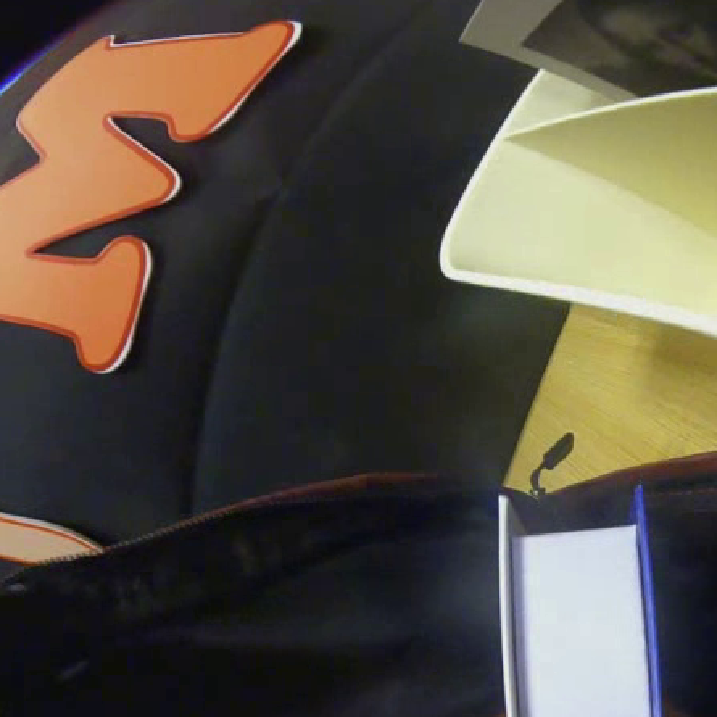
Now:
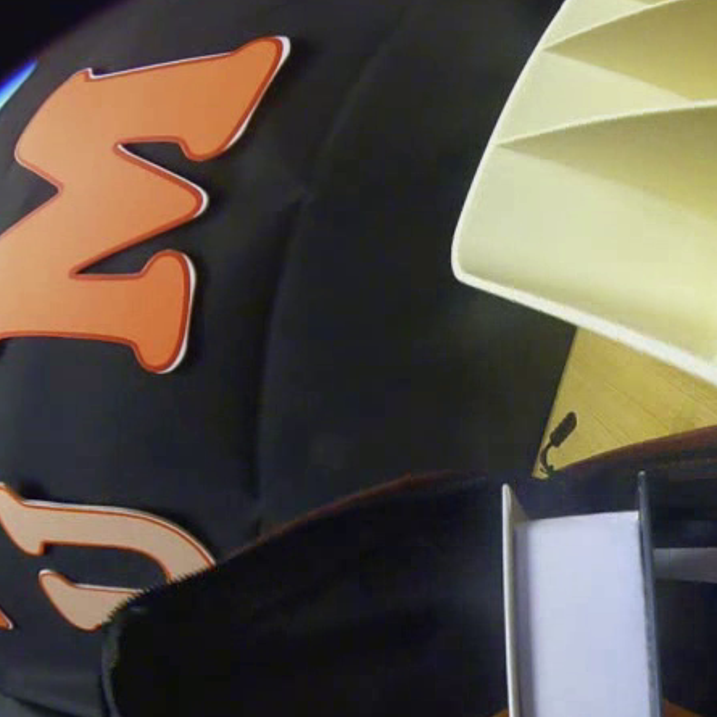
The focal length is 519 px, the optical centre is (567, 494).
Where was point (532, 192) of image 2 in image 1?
[536, 189]
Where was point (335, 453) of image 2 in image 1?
[278, 481]
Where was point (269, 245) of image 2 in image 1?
[234, 242]
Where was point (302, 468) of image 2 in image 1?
[241, 495]
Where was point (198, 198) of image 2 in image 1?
[171, 183]
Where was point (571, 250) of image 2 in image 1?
[573, 257]
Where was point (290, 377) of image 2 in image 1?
[237, 392]
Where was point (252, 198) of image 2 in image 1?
[225, 188]
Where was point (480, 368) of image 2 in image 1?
[441, 397]
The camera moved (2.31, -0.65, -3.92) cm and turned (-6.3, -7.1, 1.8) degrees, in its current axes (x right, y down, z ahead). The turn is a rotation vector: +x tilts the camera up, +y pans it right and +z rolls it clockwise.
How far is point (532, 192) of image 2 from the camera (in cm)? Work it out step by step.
Match in image 1: (536, 189)
Lens distortion: too large to triangulate
Estimated depth ≈ 22.8 cm
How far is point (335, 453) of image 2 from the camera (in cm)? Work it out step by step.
Match in image 1: (278, 481)
Lens distortion: too large to triangulate
Estimated depth ≈ 47.9 cm
